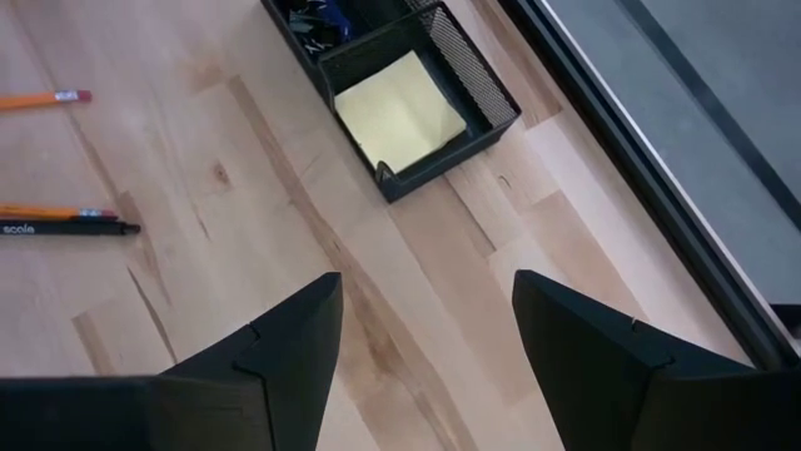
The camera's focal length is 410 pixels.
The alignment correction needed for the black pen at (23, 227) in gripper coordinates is 26.5 centimetres left and 4.2 centimetres down.
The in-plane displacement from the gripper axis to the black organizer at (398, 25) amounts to 1.3 centimetres left and 8.7 centimetres up.
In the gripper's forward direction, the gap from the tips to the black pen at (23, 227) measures 15.8 centimetres.
